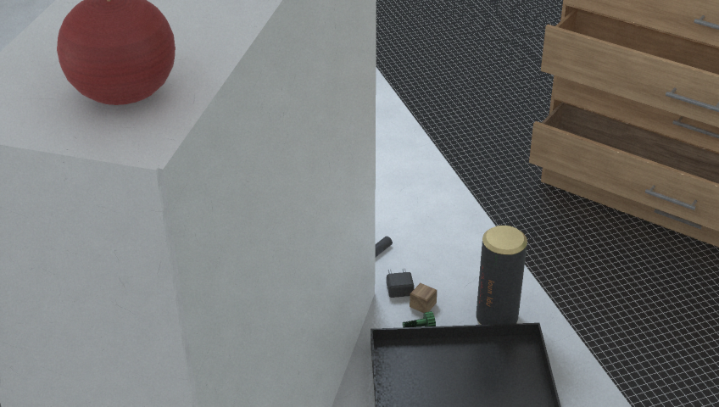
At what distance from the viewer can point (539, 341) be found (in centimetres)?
130.3

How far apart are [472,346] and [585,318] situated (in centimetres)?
142.9

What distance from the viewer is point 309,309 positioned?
105.9 cm

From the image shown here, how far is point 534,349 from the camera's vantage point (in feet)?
4.267

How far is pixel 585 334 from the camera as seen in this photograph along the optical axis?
2620mm

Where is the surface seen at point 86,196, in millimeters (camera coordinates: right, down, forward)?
(-173, -5, 673)

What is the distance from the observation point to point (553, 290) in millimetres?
2747

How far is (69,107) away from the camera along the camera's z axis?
0.700 meters

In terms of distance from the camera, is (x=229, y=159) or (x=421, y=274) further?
(x=421, y=274)

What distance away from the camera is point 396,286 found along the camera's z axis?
4.486ft

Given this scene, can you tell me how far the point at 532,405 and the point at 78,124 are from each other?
72.4 centimetres

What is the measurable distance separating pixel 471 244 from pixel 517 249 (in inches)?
8.46

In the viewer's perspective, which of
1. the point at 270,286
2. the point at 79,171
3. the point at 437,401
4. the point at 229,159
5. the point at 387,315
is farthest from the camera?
the point at 387,315

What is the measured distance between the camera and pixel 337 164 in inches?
42.39

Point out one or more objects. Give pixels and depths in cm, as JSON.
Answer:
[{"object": "charger", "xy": [399, 283], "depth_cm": 137.0}, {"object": "block", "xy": [423, 298], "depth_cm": 134.2}]

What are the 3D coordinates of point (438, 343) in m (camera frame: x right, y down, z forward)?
(0.098, 0.173, 1.309)

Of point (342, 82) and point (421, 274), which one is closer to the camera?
point (342, 82)

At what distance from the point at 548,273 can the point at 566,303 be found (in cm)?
12.1
